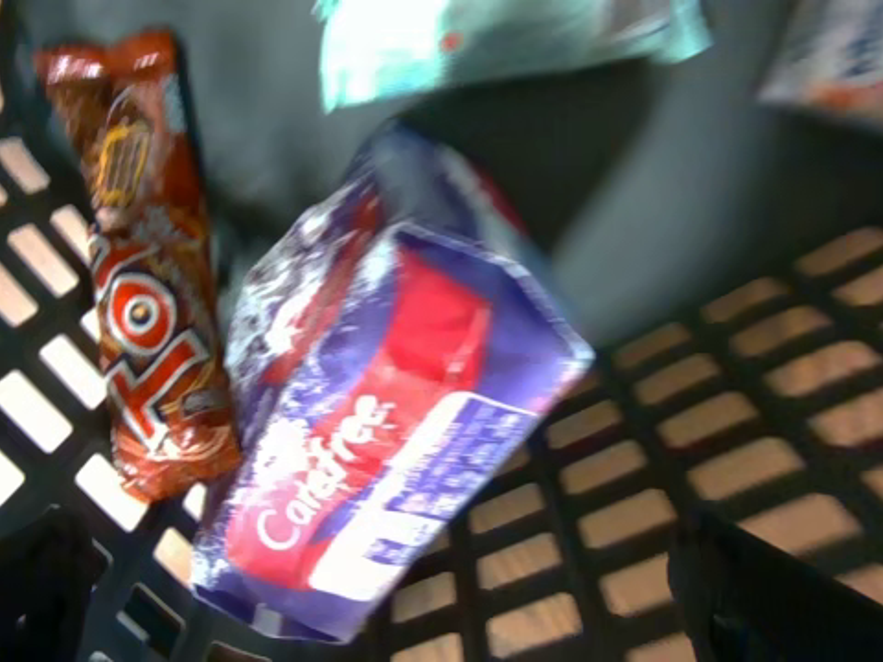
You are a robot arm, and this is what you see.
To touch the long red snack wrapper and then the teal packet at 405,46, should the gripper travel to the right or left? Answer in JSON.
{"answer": "right"}
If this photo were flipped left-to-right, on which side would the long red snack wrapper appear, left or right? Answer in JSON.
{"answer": "right"}
